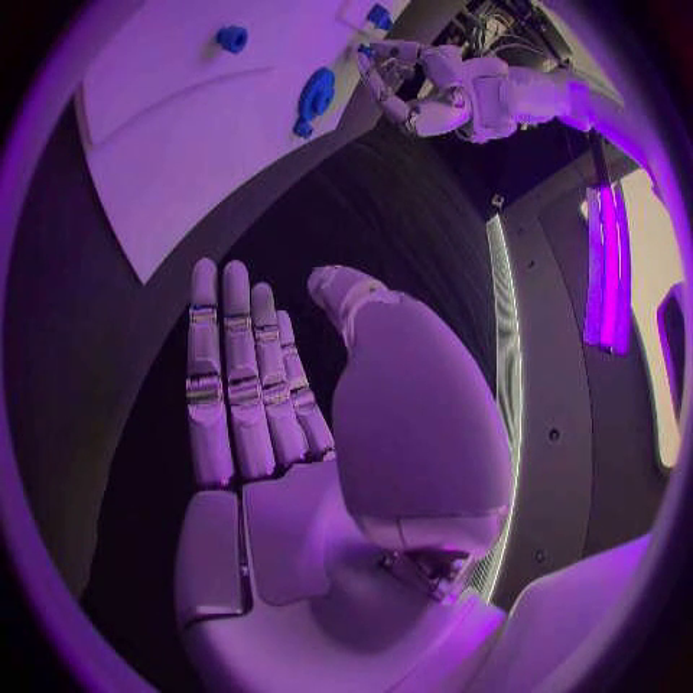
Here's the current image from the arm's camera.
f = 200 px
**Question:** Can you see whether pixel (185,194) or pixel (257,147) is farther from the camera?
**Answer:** Pixel (257,147).

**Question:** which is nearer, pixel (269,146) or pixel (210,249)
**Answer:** Pixel (269,146).

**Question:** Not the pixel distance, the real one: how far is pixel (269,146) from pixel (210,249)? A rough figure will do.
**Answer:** 0.14 meters.

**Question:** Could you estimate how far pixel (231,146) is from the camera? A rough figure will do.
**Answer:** 0.13 meters.

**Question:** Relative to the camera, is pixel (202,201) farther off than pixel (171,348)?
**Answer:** Nope.

